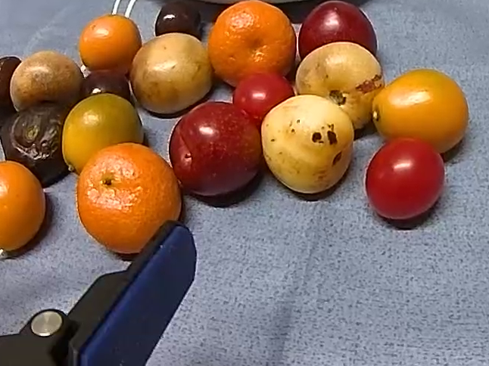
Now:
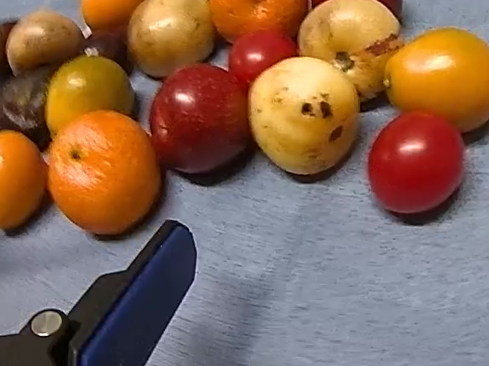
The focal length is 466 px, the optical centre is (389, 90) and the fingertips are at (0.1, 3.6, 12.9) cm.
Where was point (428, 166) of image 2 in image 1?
[416, 181]
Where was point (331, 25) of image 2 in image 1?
[326, 68]
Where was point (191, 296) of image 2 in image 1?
[223, 300]
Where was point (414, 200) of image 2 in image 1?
[406, 208]
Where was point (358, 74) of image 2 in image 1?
[349, 108]
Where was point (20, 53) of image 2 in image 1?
[26, 89]
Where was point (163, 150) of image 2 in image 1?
[185, 176]
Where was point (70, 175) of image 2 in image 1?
[102, 200]
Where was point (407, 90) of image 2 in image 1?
[394, 120]
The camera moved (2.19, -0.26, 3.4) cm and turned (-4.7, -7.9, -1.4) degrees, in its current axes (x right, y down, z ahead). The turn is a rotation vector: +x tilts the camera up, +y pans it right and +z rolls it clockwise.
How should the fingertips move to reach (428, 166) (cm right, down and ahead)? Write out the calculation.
Same point in image 1: (416, 181)
Lens distortion: small
Without the rotation = (416, 181) rotated by (4.7, 7.9, 1.4) degrees = (479, 144)
Disparity in x = 479 - 428 = 51 px
Pixels from centre = 479 - 389 = 90 px
Depth = (focal length * move right - pixels from centre * move ahead) / disparity = (466 * 2.19 - 90 * 3.4) / 51 = (1020.54 - 306) / 51 = 714.54 / 51 = 14.0 cm
Right of the camera = (x - centre x) * depth / focal length = (428 - 389) * 14.0 / 466 = 1.2 cm
Down from the camera = (y - centre y) * depth / focal length = (166 - 90) * 14.0 / 466 = 2.3 cm
Offset = (right, down, depth) - fingertips = (1.2, 2.3, 14.0) - (0.1, 3.6, 12.9) = (1.1, -1.3, 1.1) cm
Between the fingers? maybe
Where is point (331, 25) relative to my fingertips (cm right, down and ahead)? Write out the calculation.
Same point in image 1: (326, 68)
Lens distortion: small
Without the rotation = (326, 68) rotated by (4.7, 7.9, 1.4) degrees = (391, 29)
Disparity in x = 391 - 331 = 60 px
Pixels from centre = 391 - 389 = 2 px
Depth = (focal length * move right - pixels from centre * move ahead) / disparity = (466 * 2.19 - 2 * 3.4) / 60 = (1020.54 - 6.8) / 60 = 1013.74 / 60 = 16.9 cm
Right of the camera = (x - centre x) * depth / focal length = (331 - 389) * 16.9 / 466 = -2.1 cm
Down from the camera = (y - centre y) * depth / focal length = (25 - 90) * 16.9 / 466 = -2.4 cm
Offset = (right, down, depth) - fingertips = (-2.1, -2.4, 16.9) - (0.1, 3.6, 12.9) = (-2.2, -6.0, 4.0) cm
Between the fingers? no
